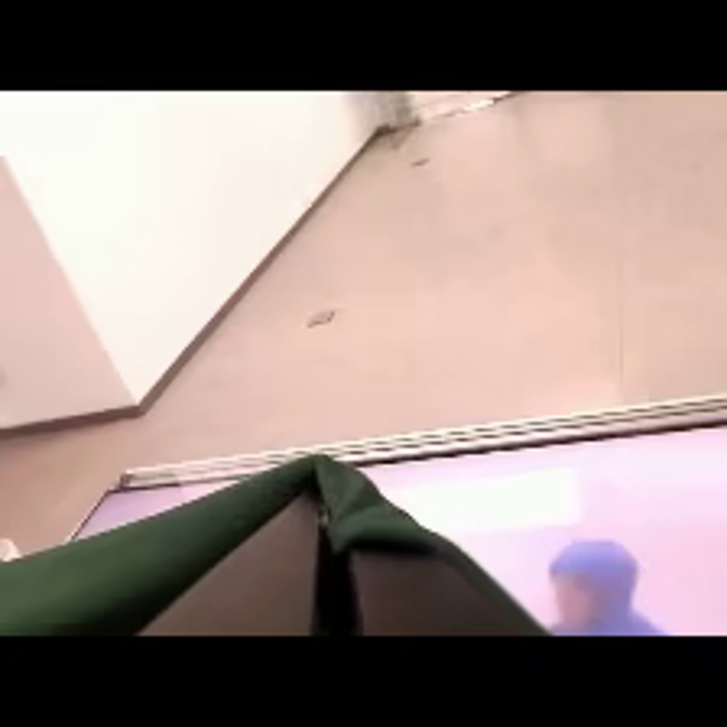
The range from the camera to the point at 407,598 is 10.9 centimetres.
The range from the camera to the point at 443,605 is 10.7 centimetres.
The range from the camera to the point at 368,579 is 11.8 centimetres.
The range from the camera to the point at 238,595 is 11.0 centimetres.
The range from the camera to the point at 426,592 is 11.1 centimetres.
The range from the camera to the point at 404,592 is 11.1 centimetres.
